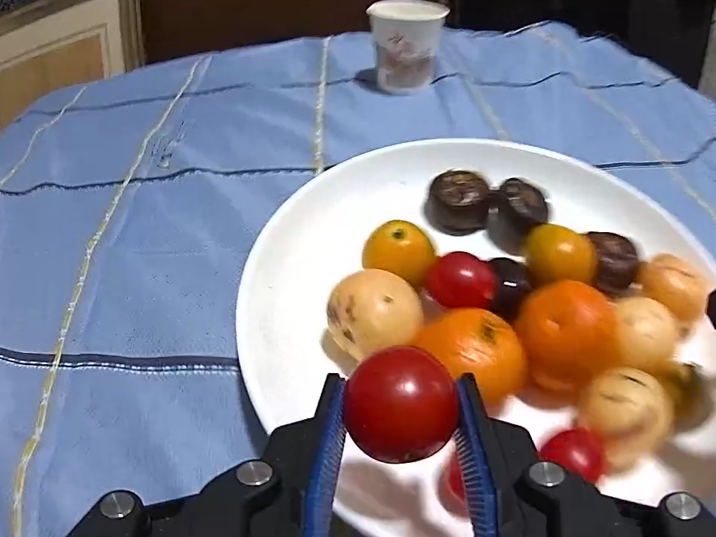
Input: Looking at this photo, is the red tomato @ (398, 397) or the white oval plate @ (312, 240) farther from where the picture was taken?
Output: I'd go with the white oval plate.
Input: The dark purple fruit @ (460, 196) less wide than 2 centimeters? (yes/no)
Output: no
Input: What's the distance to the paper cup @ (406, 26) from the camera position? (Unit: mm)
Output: 361 millimeters or so.
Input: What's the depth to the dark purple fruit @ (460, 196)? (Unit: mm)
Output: I'd estimate 256 millimeters.
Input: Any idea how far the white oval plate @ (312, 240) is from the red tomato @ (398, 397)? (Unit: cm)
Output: approx 14.4 centimeters
